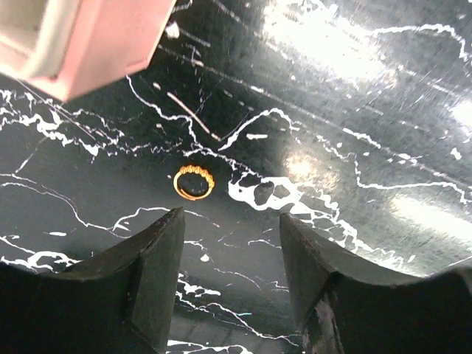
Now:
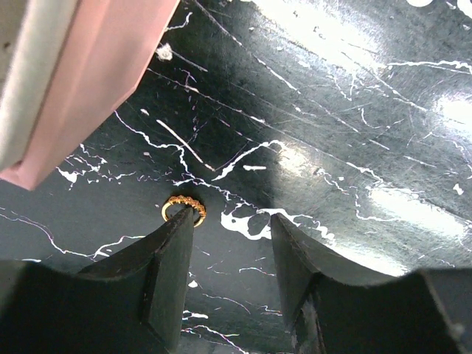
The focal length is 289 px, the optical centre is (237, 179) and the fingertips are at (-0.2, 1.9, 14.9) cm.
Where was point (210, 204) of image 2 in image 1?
[218, 173]
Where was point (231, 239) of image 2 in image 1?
[238, 209]
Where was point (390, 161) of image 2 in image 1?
[385, 127]
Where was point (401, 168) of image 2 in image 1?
[396, 133]
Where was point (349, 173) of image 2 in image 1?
[346, 140]
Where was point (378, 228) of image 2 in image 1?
[380, 196]
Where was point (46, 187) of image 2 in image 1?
[71, 161]
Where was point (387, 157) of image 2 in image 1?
[382, 122]
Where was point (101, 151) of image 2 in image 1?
[119, 124]
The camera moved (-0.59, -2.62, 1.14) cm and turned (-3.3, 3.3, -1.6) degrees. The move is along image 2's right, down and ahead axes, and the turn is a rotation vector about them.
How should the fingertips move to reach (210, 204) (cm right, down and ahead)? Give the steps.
In image 1: (218, 173)
Lens distortion: small
Without the rotation = (218, 173) rotated by (3.3, -3.3, 1.6) degrees = (202, 155)
Parallax in y = 155 - 204 = -49 px
Pixels from centre = 155 - 179 = -24 px
Depth = (focal length * move down - pixels from centre * move ahead) / parallax = (289 * (-2.62) - (-24) * 1.14) / (-49) = (-757.18 - (-27.36)) / (-49) = -729.82 / (-49) = 14.9 cm
Right of the camera = (x - centre x) * depth / focal length = (210 - 237) * 14.9 / 289 = -1.4 cm
Down from the camera = (y - centre y) * depth / focal length = (204 - 179) * 14.9 / 289 = 1.3 cm
From the fingertips = (right, down, depth) - fingertips = (-1.4, 1.3, 14.9) - (-0.2, 1.9, 14.9) = (-1.2, -0.6, 0.0) cm
Between the fingers? yes
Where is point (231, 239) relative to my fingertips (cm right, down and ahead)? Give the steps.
In image 1: (238, 209)
Lens distortion: small
Without the rotation = (238, 209) rotated by (3.3, -3.3, 1.6) degrees = (221, 192)
Parallax in y = 192 - 239 = -47 px
Pixels from centre = 192 - 179 = 13 px
Depth = (focal length * move down - pixels from centre * move ahead) / parallax = (289 * (-2.62) - 13 * 1.14) / (-47) = (-757.18 - 14.82) / (-47) = -772 / (-47) = 16.4 cm
Right of the camera = (x - centre x) * depth / focal length = (231 - 237) * 16.4 / 289 = -0.3 cm
Down from the camera = (y - centre y) * depth / focal length = (239 - 179) * 16.4 / 289 = 3.4 cm
From the fingertips = (right, down, depth) - fingertips = (-0.3, 3.4, 16.4) - (-0.2, 1.9, 14.9) = (-0.1, 1.5, 1.5) cm
Between the fingers? no
